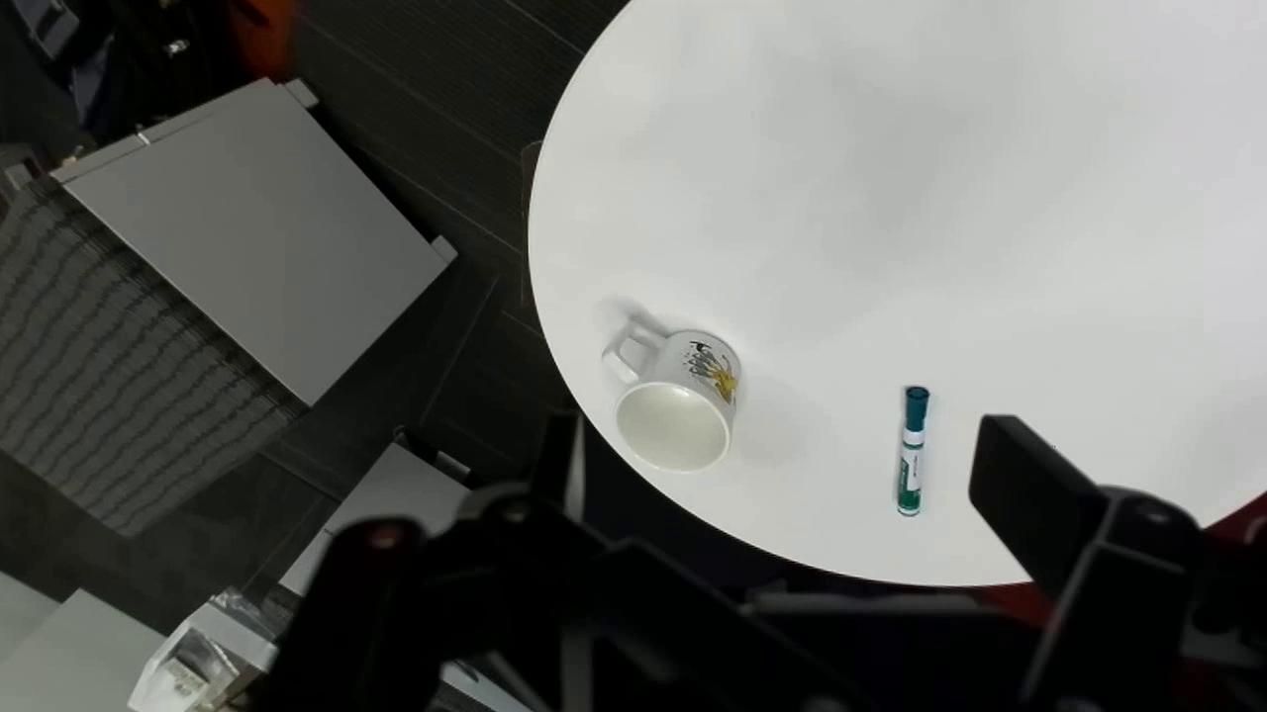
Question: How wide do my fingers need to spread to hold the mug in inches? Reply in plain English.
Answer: That'd be about 3.4 inches.

